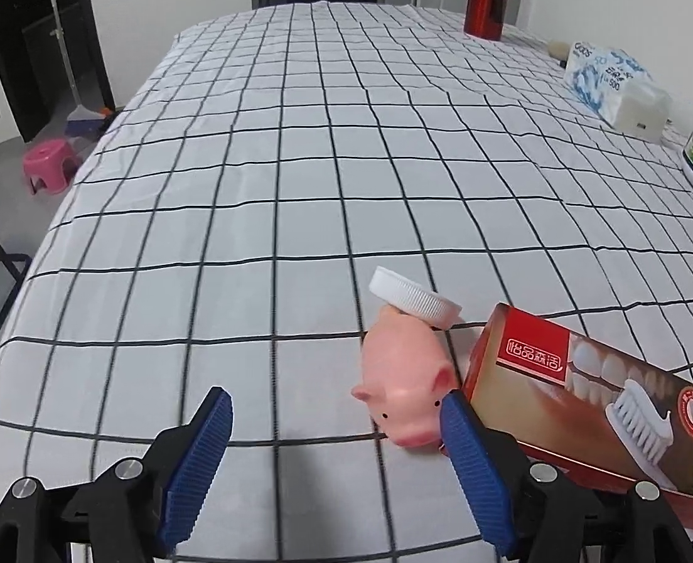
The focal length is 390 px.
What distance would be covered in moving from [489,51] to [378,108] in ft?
1.153

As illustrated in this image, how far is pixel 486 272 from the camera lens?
0.194 meters

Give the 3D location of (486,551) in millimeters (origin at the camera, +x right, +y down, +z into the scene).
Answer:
(51, 97, 108)

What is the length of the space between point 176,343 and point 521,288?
173mm

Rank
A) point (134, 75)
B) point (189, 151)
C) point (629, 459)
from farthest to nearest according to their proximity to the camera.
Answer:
point (134, 75) > point (189, 151) > point (629, 459)

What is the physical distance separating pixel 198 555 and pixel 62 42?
2222 mm

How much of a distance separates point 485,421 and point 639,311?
156 millimetres

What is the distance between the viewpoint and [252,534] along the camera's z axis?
11.0cm

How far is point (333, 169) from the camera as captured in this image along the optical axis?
0.247m

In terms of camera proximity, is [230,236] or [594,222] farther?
[594,222]

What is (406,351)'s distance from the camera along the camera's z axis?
0.433 ft

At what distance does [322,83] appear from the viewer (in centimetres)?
35.1

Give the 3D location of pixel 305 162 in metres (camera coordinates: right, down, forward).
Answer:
(-0.027, -0.080, 0.251)

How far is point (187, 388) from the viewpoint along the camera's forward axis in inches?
5.73

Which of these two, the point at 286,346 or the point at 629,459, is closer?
the point at 629,459

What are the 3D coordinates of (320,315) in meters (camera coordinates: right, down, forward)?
(-0.012, 0.015, 0.172)

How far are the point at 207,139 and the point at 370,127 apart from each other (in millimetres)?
128

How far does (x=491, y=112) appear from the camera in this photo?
326mm

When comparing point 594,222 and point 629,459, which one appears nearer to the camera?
point 629,459

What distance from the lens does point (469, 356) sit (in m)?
0.162

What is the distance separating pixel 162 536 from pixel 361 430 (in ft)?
0.304

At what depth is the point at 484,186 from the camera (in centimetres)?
24.5

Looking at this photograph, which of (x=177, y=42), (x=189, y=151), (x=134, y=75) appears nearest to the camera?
(x=189, y=151)
